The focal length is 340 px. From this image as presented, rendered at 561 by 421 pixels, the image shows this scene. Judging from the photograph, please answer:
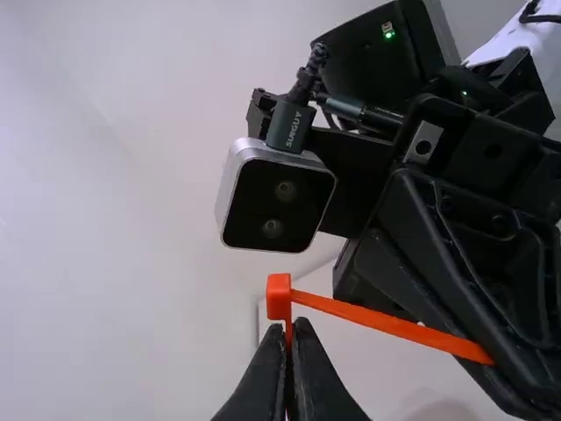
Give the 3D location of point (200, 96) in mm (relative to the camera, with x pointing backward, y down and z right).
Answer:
(-844, -291, -217)

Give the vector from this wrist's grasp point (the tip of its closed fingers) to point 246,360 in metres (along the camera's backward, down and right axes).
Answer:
(-0.737, 0.322, -0.101)

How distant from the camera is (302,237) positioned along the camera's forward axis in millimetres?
152

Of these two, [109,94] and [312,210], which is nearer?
[312,210]

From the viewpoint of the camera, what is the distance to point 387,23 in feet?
0.613

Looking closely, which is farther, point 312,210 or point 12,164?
point 12,164

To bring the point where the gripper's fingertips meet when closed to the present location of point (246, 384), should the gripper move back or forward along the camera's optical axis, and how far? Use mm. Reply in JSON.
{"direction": "back", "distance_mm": 33}

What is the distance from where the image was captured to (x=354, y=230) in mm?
167

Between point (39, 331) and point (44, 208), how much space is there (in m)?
0.203

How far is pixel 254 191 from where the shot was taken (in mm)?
134

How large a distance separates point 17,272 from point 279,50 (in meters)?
0.686

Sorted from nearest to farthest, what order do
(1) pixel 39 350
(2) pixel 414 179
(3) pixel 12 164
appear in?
(2) pixel 414 179, (1) pixel 39 350, (3) pixel 12 164

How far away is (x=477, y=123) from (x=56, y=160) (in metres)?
0.691

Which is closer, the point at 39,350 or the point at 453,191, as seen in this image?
the point at 453,191

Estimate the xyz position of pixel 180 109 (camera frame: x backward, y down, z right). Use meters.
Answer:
(-0.851, -0.261, -0.270)

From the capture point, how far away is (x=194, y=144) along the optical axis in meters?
0.888

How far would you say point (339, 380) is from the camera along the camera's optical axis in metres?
0.063

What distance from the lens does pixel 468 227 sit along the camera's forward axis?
12.4 cm

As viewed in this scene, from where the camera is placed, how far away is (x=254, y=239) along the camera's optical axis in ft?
0.476

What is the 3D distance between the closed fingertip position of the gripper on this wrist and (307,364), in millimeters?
28

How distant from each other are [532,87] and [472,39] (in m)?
0.737

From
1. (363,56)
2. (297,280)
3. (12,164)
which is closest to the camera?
(363,56)

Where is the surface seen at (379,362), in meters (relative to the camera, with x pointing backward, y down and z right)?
(-0.663, 0.290, 0.177)

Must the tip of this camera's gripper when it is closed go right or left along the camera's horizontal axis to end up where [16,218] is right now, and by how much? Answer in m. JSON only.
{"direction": "left", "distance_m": 0.381}

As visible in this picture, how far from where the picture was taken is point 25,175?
0.529m

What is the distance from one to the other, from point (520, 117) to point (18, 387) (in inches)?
20.51

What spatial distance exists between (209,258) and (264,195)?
0.870 meters
